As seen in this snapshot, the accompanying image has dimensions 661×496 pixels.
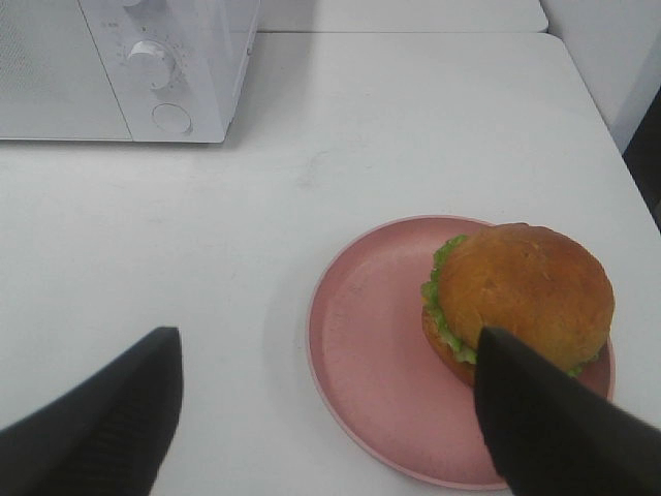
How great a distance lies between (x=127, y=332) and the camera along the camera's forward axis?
1.309 ft

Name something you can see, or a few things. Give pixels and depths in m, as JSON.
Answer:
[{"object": "pink plate", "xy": [363, 363], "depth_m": 0.371}, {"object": "burger", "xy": [521, 300], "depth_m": 0.299}]

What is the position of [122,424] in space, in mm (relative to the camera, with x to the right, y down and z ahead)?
(-34, 32, 86)

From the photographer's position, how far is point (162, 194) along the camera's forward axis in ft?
1.631

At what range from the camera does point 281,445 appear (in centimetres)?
34.0

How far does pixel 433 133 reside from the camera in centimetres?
55.1

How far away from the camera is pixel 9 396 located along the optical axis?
366mm

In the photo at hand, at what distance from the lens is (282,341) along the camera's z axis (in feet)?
1.280

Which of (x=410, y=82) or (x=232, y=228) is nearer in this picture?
(x=232, y=228)

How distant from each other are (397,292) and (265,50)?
406 mm

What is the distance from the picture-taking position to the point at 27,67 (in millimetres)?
465

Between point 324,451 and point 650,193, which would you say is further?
point 650,193

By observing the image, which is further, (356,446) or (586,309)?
(356,446)

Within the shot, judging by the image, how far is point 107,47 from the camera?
0.445 meters

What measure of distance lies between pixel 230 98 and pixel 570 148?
352 mm

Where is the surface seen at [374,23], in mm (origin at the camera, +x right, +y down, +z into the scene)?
(59, -278, 703)

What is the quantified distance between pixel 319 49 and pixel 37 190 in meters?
0.371

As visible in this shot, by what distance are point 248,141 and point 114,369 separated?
0.471 meters
